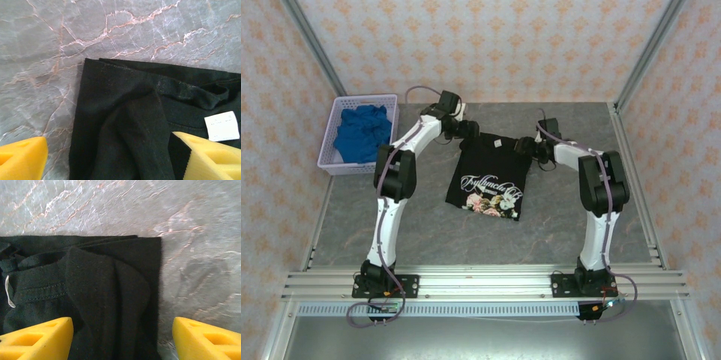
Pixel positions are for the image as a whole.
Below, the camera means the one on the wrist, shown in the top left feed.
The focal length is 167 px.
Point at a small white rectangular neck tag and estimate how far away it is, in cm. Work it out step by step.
Location: (222, 126)
Endpoints: (219, 113), (225, 140)
Size in the image = sqrt((225 - 219)**2 + (140 - 113)**2) = 28 px
Physical size ~ 2.6 cm
Distance from the camera = focal length * physical size / size in the image = 167 * 2.6 / 28 = 15.5 cm
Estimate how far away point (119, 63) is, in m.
0.150
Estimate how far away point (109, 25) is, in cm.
15.3
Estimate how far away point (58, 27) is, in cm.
13.7
